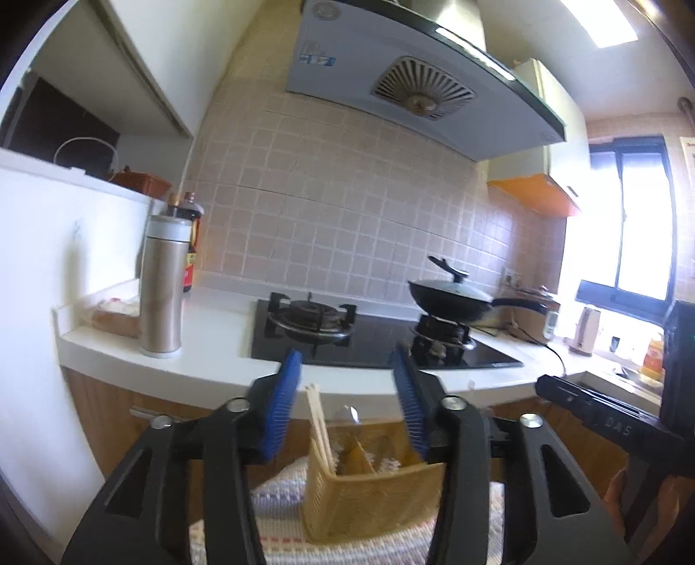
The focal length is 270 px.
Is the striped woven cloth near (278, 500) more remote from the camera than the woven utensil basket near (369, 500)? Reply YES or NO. YES
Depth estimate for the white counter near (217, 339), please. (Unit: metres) Looking through the camera, the white counter near (217, 339) is about 0.439 m away.
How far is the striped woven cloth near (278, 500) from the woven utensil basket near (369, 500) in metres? Taking depth into account, the striped woven cloth near (278, 500) and the woven utensil basket near (369, 500) are 0.146 m apart.
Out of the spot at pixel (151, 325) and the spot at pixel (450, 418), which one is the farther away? When the spot at pixel (151, 325) and the spot at pixel (450, 418) are compared by camera distance, the farther is the spot at pixel (151, 325).
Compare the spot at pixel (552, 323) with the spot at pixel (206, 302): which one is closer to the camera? The nearer to the camera, of the spot at pixel (552, 323) and the spot at pixel (206, 302), is the spot at pixel (206, 302).
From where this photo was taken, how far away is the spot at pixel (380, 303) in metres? Judging by eye, the spot at pixel (380, 303) is 1.016 m from the camera.
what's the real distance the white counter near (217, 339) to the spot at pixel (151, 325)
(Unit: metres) Taking depth into account, the white counter near (217, 339) and the spot at pixel (151, 325) are 0.150 m apart.
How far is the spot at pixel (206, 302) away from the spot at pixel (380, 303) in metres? The straight-line distance between the spot at pixel (206, 302) and the spot at pixel (380, 303) is 0.626 m.
